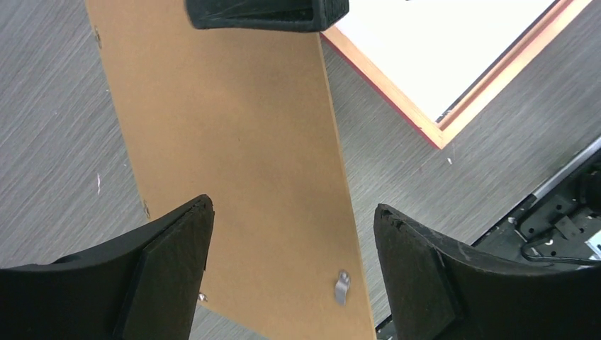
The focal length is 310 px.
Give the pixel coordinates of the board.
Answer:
[234, 177]

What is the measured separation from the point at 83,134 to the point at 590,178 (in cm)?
58.5

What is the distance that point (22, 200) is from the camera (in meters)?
0.376

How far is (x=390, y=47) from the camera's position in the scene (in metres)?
0.338

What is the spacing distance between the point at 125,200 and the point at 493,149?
446mm

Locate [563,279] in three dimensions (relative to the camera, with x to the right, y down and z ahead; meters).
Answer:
(0.037, 0.015, 0.043)

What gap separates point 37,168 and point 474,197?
53.0 centimetres

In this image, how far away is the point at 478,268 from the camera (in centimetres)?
6.9

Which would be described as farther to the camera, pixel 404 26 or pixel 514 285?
pixel 404 26

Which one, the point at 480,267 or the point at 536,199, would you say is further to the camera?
the point at 536,199

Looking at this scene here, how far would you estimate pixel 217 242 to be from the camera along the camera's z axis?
0.268m

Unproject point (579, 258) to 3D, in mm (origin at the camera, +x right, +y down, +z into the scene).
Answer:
(333, 105, 361)

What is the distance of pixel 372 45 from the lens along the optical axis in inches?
13.33

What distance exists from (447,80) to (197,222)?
0.321m

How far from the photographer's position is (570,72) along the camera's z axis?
34.0cm

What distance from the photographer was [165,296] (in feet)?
0.311

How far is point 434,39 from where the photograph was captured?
333 mm

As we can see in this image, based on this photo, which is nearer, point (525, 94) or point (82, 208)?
point (525, 94)
